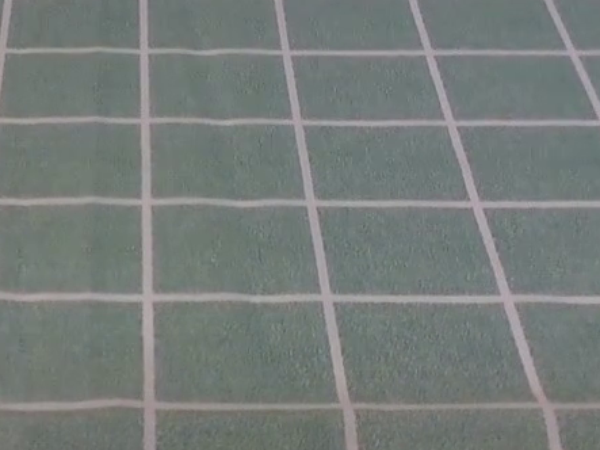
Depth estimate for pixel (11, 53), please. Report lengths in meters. 0.400 m
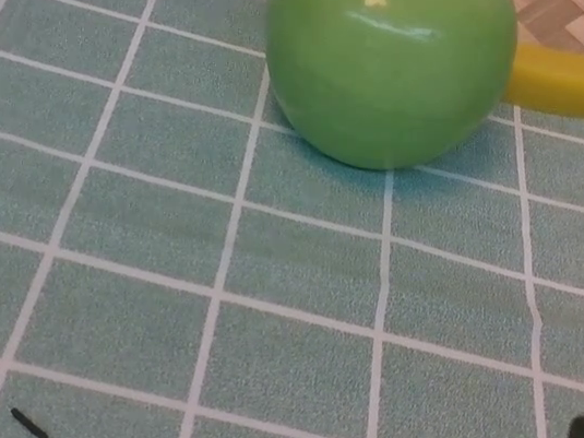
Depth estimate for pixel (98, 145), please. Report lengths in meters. 0.310 m
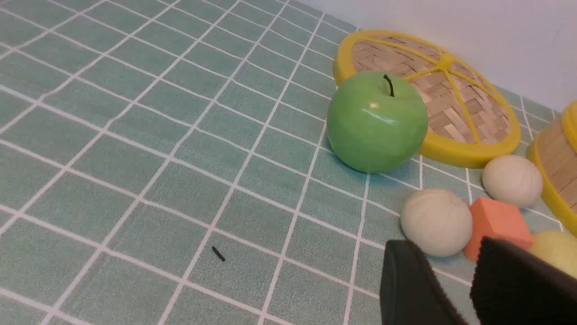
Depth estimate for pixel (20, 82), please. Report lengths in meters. 0.285 m
